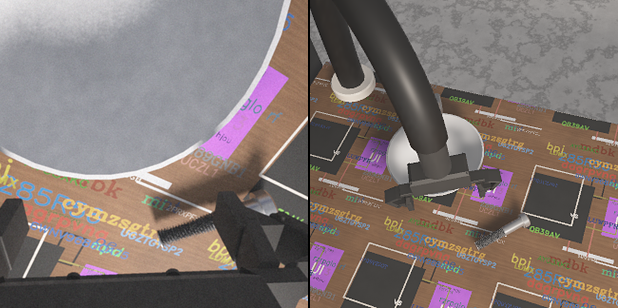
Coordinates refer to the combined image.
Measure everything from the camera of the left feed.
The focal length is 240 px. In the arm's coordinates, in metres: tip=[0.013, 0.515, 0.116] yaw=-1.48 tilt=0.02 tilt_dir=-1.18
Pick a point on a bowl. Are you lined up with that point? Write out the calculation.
Bowl: pixel (95, 70)
Where the gripper would land: (118, 161)
Gap right in the image ≈ -0.012 m
Gap up in the image ≈ 0.070 m
Image right, in the arm's axes = (cos(yaw), sin(yaw)) = (cos(-1.48), sin(-1.48)) = (0.091, -0.996)
Image up, in the arm's axes = (-sin(yaw), cos(yaw)) = (0.996, 0.091)
Move = gap right × image right + gap up × image up = -0.012 × (0.091, -0.996) + 0.070 × (0.996, 0.091) = (0.069, 0.018) m
Target = tip + move = (0.013, 0.515) + (0.069, 0.018) = (0.082, 0.533) m
Length of the move = √(0.069² + 0.018²) = 0.071 m
Lined up (within 0.02 m)? 0.071 ≥ 0.02, so no
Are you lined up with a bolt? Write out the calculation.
Bolt: pixel (205, 222)
Where the gripper would land: (118, 161)
Gap right in the image ≈ 0.073 m
Gap up in the image ≈ -0.054 m
Image right, in the arm's axes = (cos(yaw), sin(yaw)) = (cos(-1.48), sin(-1.48)) = (0.091, -0.996)
Image up, in the arm's axes = (-sin(yaw), cos(yaw)) = (0.996, 0.091)
Move = gap right × image right + gap up × image up = 0.073 × (0.091, -0.996) + (-0.054) × (0.996, 0.091) = (-0.047, -0.078) m
Target = tip + move = (0.013, 0.515) + (-0.047, -0.078) = (-0.034, 0.437) m
Length of the move = √((-0.047)² + (-0.078)²) = 0.091 m
Lined up (within 0.02 m)? 0.091 ≥ 0.02, so no
